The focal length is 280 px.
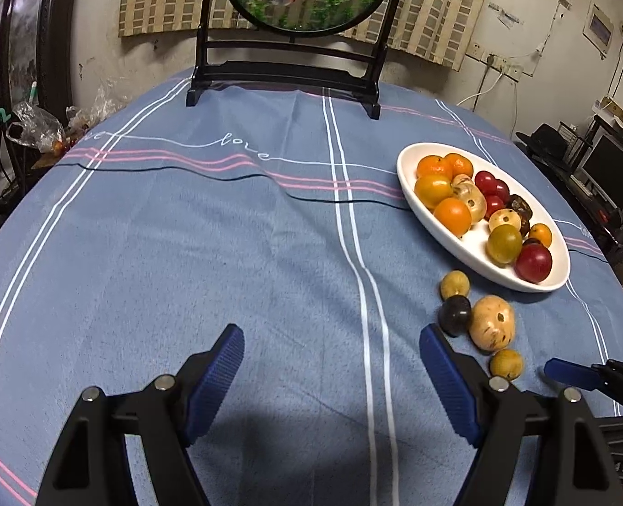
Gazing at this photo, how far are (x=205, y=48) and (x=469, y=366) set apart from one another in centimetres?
58.4

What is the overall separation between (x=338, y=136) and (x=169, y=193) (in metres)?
0.246

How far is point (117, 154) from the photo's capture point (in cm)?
26.8

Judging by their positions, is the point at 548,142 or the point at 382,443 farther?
the point at 548,142

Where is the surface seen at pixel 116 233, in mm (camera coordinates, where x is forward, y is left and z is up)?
(202, 170, 17)

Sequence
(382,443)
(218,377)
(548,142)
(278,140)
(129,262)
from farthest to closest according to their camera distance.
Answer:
(548,142), (278,140), (129,262), (382,443), (218,377)

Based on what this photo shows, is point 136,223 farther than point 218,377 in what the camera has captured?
Yes

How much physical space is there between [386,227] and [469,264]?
86mm

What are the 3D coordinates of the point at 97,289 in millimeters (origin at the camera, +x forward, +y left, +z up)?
(166, 163, -27)

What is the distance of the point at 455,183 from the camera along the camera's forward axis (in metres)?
0.290

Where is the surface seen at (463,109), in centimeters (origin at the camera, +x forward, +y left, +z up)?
(62.7, -41.6, 40.4)

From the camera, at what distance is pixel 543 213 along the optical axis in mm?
304

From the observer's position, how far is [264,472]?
4.53 inches

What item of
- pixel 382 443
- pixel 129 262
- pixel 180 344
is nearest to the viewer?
pixel 382 443

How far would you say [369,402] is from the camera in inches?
5.97

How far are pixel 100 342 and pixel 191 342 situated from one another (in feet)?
0.226

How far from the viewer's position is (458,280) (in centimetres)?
20.3

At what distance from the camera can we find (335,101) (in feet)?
1.643

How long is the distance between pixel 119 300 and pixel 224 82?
501 millimetres

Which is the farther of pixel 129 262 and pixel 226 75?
pixel 226 75

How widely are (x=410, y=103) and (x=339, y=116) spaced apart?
24.5 cm

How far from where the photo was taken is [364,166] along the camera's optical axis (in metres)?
0.326

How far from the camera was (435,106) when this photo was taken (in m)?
0.572
